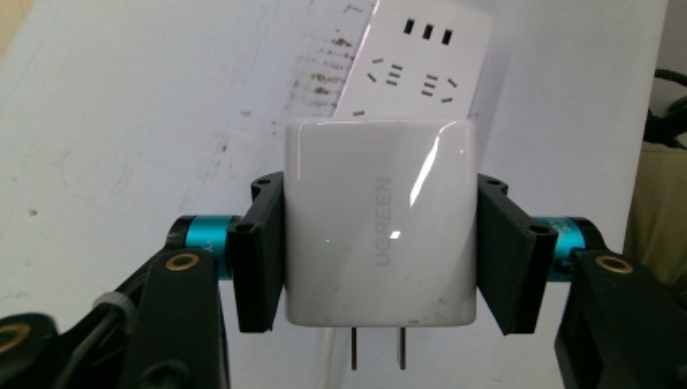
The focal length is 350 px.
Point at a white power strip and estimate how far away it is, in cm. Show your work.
Position in the image: (413, 76)
Opposite edges: (360, 49), (476, 81)
Span in the image = sqrt((476 - 360)^2 + (81 - 49)^2) = 120 px
Physical span ≈ 8.3 cm
Distance = focal length * physical span / span in the image = 350 * 8.3 / 120 = 24.2 cm
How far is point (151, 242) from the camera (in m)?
0.251
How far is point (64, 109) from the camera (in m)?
0.276
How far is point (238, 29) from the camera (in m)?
0.286
